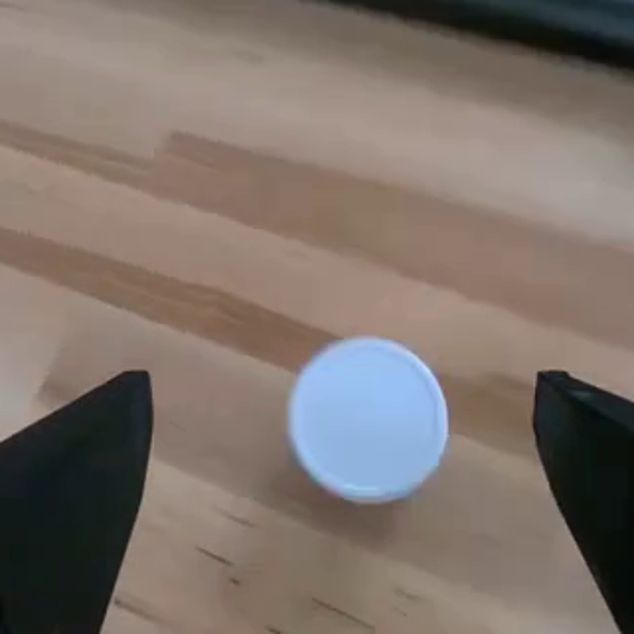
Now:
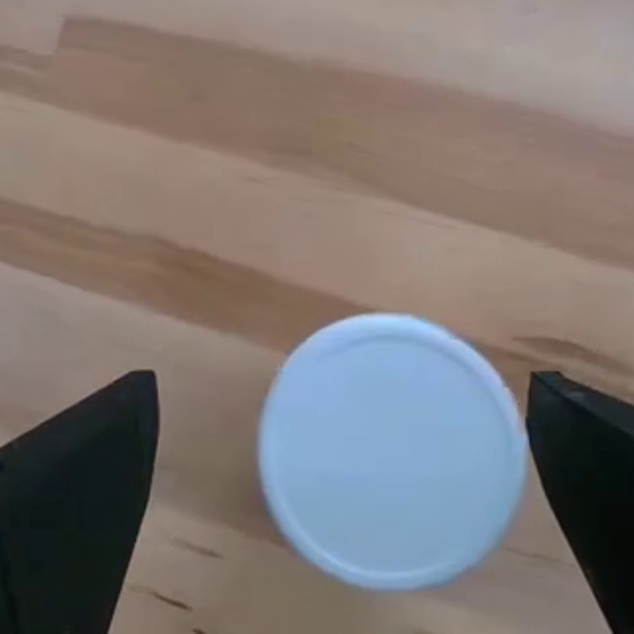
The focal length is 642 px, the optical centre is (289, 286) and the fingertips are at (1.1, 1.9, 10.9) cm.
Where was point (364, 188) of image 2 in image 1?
[376, 263]
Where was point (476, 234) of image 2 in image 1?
[453, 299]
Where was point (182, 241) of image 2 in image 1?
[240, 295]
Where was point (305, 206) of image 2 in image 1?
[331, 274]
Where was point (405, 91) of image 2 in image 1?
[408, 196]
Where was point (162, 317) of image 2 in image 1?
[221, 348]
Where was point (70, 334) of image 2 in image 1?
[154, 357]
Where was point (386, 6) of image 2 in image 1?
[396, 136]
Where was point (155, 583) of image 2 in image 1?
[206, 544]
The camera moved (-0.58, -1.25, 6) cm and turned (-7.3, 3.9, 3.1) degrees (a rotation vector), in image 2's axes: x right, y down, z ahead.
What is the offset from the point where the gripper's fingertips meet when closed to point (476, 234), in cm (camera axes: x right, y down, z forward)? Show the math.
Same point in image 1: (453, 299)
Lens distortion: small
With the camera's turn undone = (453, 299) rotated by (7.3, -3.9, -3.1) degrees = (406, 210)
Parallax in x = 406 - 476 = -70 px
Pixels from centre = 406 - 289 = 117 px
Depth = (focal length * move right - pixels from centre * move ahead) / parallax = (642 * (-0.58) - 117 * 6) / (-70) = (-372.36 - 702) / (-70) = -1074.36 / (-70) = 15.3 cm
Right of the camera = (x - centre x) * depth / focal length = (476 - 289) * 15.3 / 642 = 4.5 cm
Down from the camera = (y - centre y) * depth / focal length = (234 - 286) * 15.3 / 642 = -1.2 cm
From the fingertips = (right, down, depth) - fingertips = (4.5, -1.2, 15.3) - (1.1, 1.9, 10.9) = (3.4, -3.1, 4.4) cm
Would closing now pinch that exact spot? no
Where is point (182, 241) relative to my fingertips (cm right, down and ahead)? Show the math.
Same point in image 1: (240, 295)
Lens distortion: small
With the camera's turn undone = (240, 295) rotated by (7.3, -3.9, -3.1) degrees = (194, 217)
Parallax in y = 217 - 241 = -24 px
Pixels from centre = 217 - 286 = -69 px
Depth = (focal length * move down - pixels from centre * move ahead) / parallax = (642 * (-1.25) - (-69) * 6) / (-24) = (-802.5 - (-414)) / (-24) = -388.5 / (-24) = 16.2 cm
Right of the camera = (x - centre x) * depth / focal length = (182 - 289) * 16.2 / 642 = -2.7 cm
Down from the camera = (y - centre y) * depth / focal length = (241 - 286) * 16.2 / 642 = -1.1 cm
From the fingertips = (right, down, depth) - fingertips = (-2.7, -1.1, 16.2) - (1.1, 1.9, 10.9) = (-3.8, -3.0, 5.3) cm
Would closing now pinch that exact spot? no
